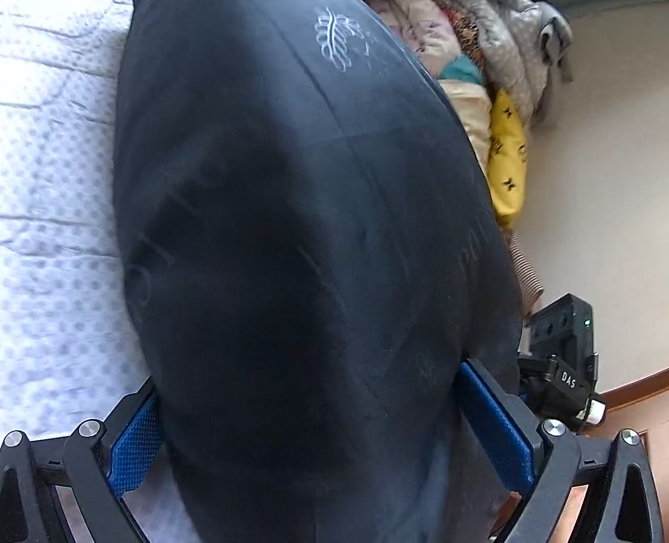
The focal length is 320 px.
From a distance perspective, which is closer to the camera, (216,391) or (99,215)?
(216,391)

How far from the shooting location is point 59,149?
0.09m

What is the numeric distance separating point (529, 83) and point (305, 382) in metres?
0.86

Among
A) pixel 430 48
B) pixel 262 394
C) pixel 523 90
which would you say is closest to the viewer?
pixel 262 394

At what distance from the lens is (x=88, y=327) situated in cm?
8.6

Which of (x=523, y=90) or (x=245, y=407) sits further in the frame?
(x=523, y=90)

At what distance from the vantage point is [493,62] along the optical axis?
513 millimetres

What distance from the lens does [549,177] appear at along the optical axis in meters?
0.80

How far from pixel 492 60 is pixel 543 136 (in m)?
0.45

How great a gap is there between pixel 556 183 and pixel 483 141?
1.338 feet

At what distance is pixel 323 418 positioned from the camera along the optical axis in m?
0.07

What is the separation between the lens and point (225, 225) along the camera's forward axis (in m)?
0.07

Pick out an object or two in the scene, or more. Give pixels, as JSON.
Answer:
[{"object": "white quilted bedspread", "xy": [4, 209]}, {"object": "cream wall", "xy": [629, 168]}, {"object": "black padded jacket", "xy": [288, 240]}]

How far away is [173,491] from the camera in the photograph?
86 mm

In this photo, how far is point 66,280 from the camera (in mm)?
83

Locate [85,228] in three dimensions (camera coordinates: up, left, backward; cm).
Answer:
(1.7, 9.6, -9.4)

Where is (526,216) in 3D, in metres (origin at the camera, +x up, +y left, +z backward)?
(0.171, -0.603, -0.851)

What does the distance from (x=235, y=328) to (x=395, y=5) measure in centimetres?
77.2
